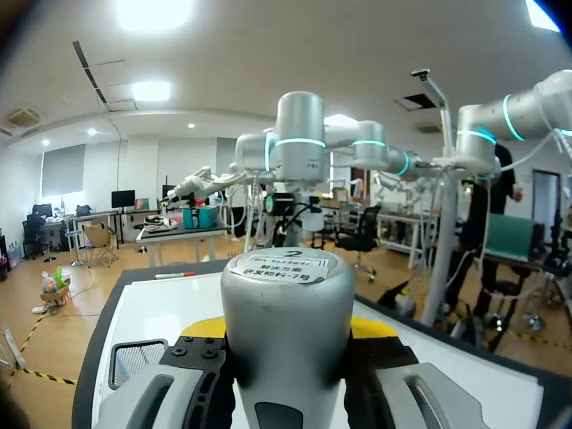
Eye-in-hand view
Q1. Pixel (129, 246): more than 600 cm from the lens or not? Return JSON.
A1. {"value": false}

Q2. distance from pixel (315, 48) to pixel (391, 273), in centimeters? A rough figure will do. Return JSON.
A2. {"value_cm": 295}

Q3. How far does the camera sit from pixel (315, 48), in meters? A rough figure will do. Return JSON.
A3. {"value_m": 1.80}

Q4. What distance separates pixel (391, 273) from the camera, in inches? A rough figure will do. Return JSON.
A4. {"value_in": 99}

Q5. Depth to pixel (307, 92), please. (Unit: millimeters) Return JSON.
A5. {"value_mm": 375}

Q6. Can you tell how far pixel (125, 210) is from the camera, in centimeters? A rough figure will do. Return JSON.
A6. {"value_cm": 363}

